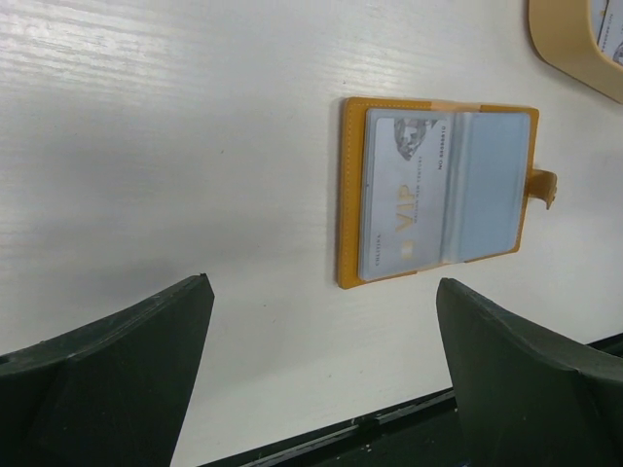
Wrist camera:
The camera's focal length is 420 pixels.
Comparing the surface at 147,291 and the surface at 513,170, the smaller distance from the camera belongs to the surface at 147,291.
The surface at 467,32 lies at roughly 24.1 centimetres from the camera.
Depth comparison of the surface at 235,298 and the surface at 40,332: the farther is the surface at 235,298.
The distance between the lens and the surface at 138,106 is 17.3 centimetres.
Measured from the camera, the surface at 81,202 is 17.3 centimetres away.
